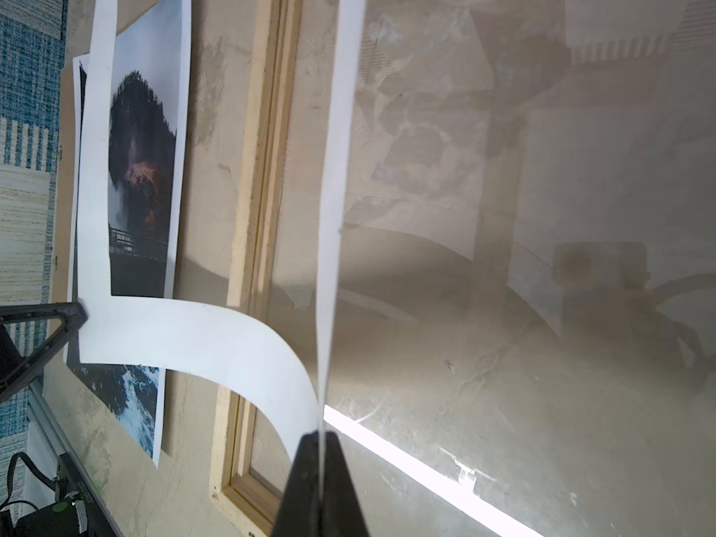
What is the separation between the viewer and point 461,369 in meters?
0.160

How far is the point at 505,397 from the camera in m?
0.150

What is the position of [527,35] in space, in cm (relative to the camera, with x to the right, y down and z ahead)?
(6.8, -8.9, 14.5)

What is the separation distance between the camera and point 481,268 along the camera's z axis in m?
0.155

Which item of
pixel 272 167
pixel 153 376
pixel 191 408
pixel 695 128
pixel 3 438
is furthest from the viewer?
pixel 3 438

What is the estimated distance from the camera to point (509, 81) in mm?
148

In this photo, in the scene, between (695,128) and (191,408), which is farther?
(191,408)

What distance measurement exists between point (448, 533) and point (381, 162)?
0.172m

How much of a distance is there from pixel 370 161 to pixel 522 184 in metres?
0.074

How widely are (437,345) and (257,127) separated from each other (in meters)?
0.159

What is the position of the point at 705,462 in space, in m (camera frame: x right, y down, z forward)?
(0.110, 0.058, 0.121)

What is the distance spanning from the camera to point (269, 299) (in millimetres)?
224

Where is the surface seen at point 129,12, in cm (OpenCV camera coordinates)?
(-25.2, -26.5, 33.7)

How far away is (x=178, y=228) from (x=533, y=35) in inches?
10.61

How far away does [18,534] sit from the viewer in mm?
339

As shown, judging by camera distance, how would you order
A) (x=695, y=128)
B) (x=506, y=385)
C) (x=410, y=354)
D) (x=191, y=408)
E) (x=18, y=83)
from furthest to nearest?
(x=18, y=83)
(x=191, y=408)
(x=410, y=354)
(x=506, y=385)
(x=695, y=128)

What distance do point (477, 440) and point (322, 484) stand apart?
0.346 feet

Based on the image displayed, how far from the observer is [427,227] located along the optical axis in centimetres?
16.7

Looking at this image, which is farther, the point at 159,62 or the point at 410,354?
the point at 159,62

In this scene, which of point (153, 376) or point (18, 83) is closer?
point (153, 376)

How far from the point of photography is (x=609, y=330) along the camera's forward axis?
0.436ft

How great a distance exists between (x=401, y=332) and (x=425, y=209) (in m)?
0.058

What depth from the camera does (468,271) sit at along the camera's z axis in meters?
0.158
